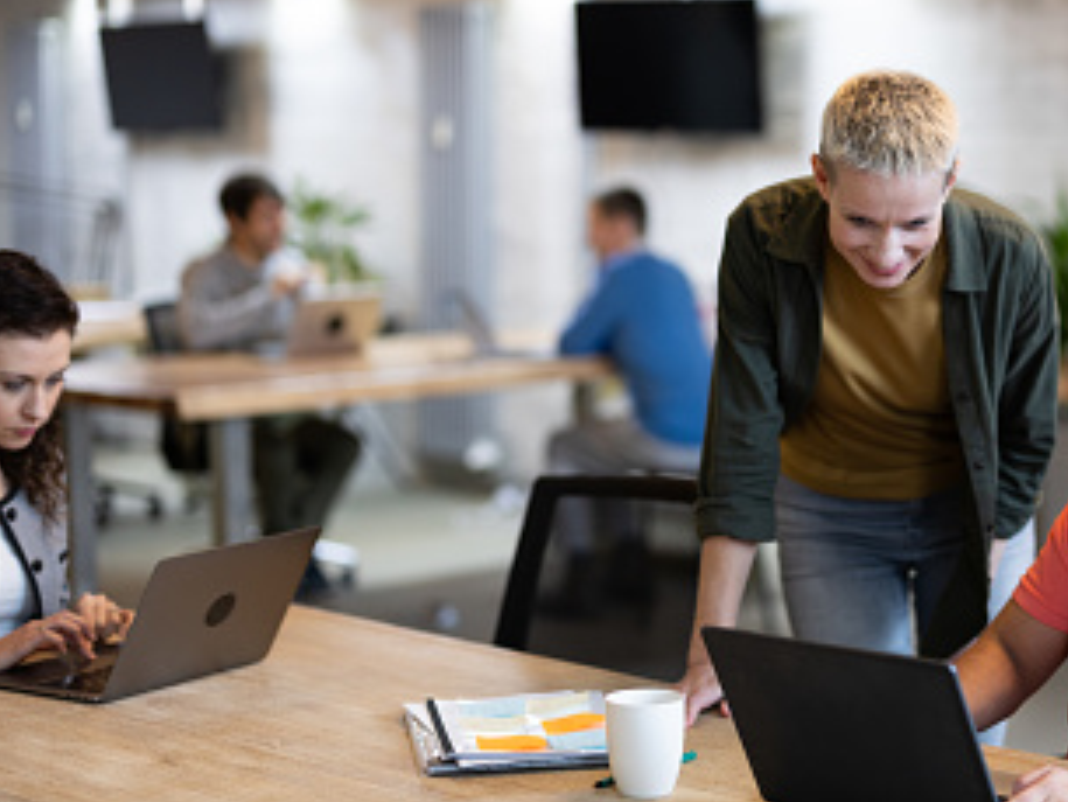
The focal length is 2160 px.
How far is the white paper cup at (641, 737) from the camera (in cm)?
220.7
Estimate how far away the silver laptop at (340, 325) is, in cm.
691.4
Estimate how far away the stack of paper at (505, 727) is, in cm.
243.9
